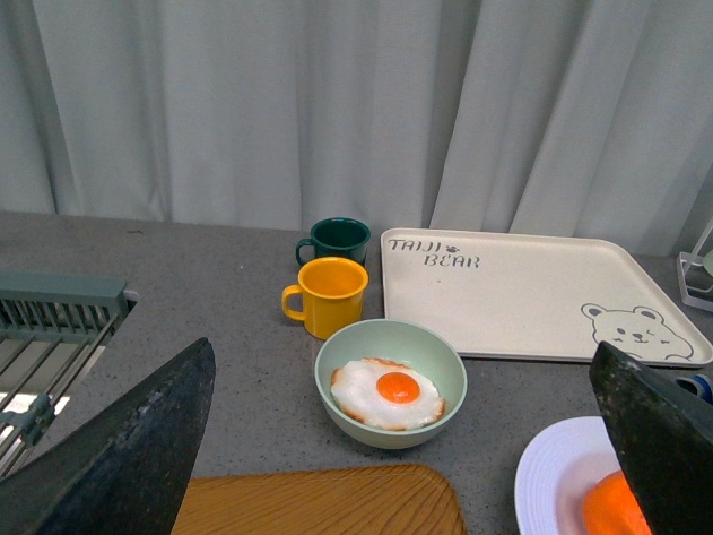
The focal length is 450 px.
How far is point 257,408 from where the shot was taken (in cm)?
42.6

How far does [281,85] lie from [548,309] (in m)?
0.459

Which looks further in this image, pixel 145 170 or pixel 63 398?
pixel 145 170

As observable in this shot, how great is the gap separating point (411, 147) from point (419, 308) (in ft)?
0.763

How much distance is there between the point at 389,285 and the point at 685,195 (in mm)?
463

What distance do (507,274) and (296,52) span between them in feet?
1.368

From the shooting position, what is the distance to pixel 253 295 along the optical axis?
0.579 m

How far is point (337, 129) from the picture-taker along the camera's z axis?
25.26 inches

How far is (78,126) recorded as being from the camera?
638 mm

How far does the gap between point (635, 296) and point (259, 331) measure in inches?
20.05

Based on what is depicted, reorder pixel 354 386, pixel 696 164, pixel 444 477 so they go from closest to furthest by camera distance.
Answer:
pixel 444 477 < pixel 354 386 < pixel 696 164

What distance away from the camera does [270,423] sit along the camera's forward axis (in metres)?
0.414

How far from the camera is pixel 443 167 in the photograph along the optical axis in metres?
0.674

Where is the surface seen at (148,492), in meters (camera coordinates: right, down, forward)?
(-0.035, 0.037, 0.074)

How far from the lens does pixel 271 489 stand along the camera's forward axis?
0.347 metres

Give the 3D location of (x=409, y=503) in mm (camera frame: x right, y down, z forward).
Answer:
(41, 182, 344)

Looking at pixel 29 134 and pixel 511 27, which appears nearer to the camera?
pixel 511 27

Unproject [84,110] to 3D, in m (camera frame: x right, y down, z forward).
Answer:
(-0.380, -0.219, 0.626)

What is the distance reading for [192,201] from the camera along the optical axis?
712mm

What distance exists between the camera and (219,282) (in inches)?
23.64

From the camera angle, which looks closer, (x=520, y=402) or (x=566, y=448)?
(x=566, y=448)

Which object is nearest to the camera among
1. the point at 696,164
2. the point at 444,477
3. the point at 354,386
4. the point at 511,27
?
the point at 444,477

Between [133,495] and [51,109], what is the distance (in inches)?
29.74
